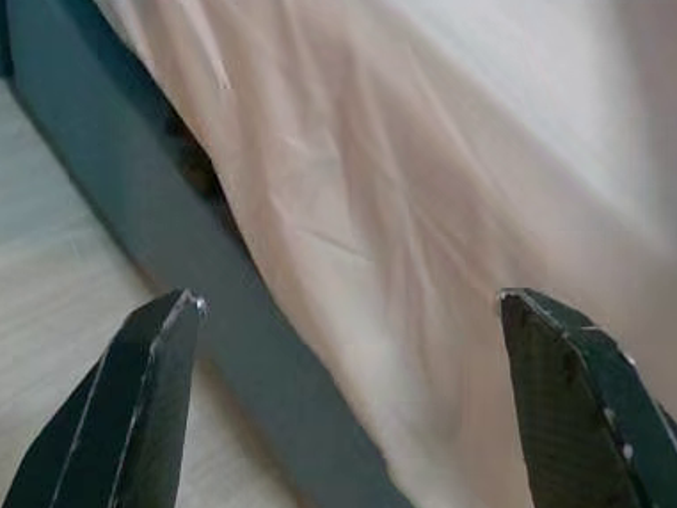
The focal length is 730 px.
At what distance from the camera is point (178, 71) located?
1.486 ft

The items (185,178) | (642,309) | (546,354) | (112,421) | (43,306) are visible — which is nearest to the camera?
(112,421)

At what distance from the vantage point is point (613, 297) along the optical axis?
313 millimetres

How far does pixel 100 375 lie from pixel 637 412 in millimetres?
59

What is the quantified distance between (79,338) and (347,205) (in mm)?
384

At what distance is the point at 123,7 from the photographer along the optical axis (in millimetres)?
480

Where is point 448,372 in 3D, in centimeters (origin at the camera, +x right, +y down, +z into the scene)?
(5.7, 6.0, 38.5)

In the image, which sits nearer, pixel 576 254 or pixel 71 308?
pixel 576 254

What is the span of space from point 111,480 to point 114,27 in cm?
49.2

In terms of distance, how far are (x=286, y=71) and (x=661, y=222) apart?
0.205 meters

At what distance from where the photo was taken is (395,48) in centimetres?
35.2

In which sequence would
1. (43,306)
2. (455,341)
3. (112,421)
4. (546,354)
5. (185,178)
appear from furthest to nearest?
1. (43,306)
2. (185,178)
3. (455,341)
4. (546,354)
5. (112,421)

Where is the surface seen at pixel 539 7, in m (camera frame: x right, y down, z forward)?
(0.106, -0.131, 0.381)

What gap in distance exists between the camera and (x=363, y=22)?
0.359m

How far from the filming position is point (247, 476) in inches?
25.55

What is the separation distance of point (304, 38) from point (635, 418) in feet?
1.096

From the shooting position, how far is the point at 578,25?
380mm

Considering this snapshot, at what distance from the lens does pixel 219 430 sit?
2.169 feet

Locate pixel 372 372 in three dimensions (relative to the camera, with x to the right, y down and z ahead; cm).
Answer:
(1.8, 6.4, 40.8)

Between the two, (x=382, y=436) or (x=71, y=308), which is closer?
(x=382, y=436)

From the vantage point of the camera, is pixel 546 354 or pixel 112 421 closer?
pixel 112 421

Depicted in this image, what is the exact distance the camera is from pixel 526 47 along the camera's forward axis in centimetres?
35.4

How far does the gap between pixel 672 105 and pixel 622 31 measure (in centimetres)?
5.8
